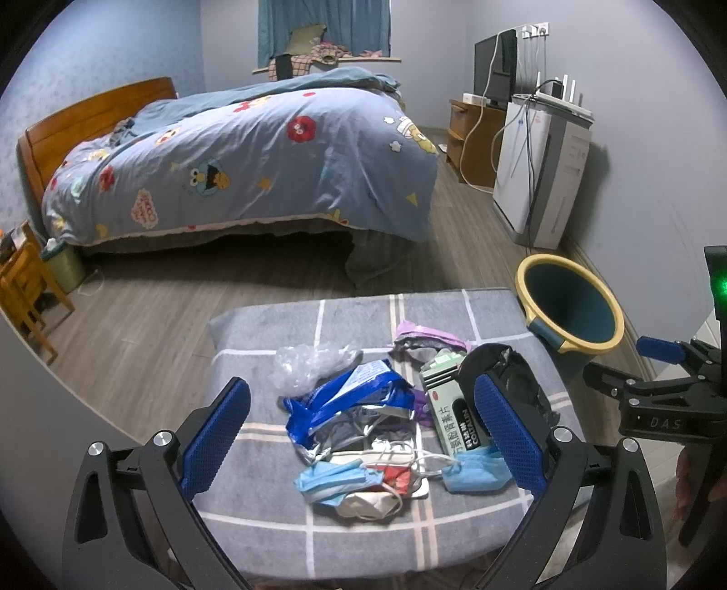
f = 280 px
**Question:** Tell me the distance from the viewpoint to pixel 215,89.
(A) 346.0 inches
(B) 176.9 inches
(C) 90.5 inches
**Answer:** C

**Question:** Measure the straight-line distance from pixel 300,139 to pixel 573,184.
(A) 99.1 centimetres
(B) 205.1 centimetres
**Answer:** A

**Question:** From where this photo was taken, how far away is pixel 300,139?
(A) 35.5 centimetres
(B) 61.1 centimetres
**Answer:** B

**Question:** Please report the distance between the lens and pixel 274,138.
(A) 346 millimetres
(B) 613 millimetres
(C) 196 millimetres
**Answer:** B

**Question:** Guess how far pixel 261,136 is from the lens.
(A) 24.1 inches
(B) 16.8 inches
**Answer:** A

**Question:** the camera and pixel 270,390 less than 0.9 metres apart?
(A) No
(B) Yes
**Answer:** B

